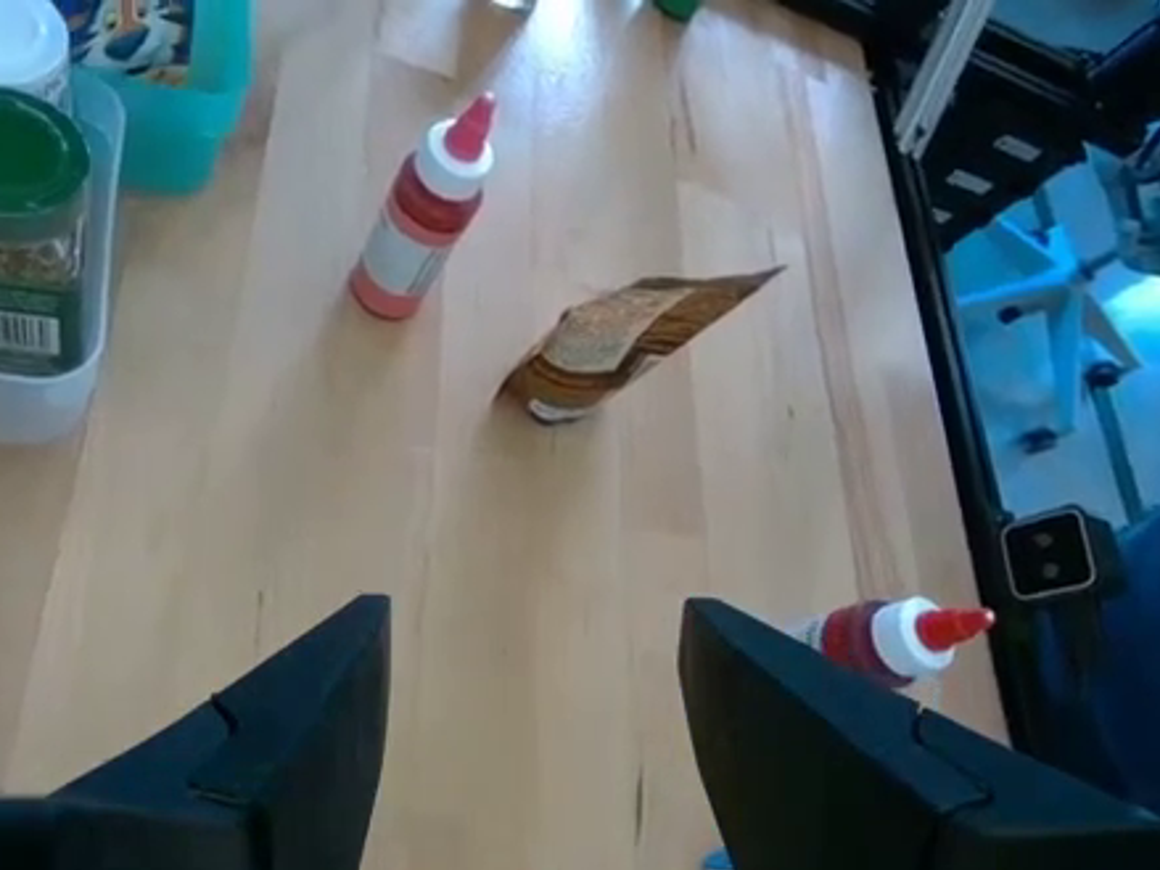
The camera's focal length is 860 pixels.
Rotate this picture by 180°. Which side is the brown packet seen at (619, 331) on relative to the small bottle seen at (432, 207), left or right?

Left

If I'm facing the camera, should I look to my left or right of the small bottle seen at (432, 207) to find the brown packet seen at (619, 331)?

Left

